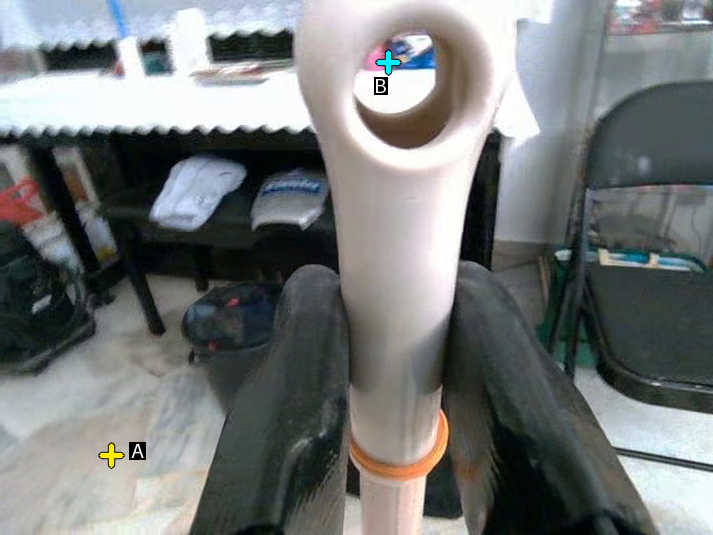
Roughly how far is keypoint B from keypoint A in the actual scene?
105.1 cm

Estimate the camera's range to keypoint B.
The camera is 92.3 cm from keypoint B.

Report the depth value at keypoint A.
Estimated at 103.1 cm.

